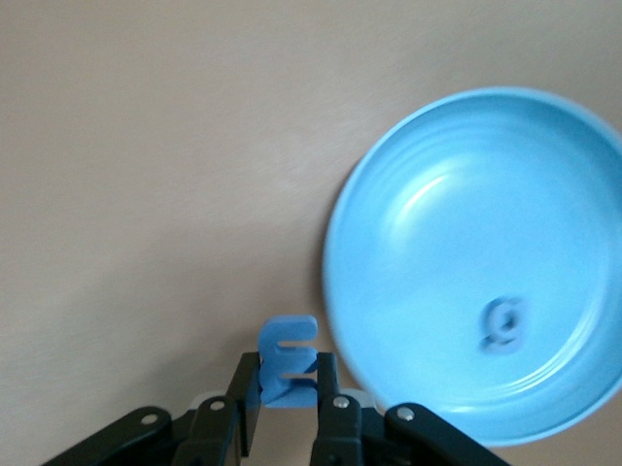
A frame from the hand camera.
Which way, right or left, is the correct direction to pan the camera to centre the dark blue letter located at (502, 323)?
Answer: right
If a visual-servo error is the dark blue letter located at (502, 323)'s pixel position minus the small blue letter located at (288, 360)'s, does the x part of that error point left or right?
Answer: right
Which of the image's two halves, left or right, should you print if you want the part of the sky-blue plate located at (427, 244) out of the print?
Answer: left
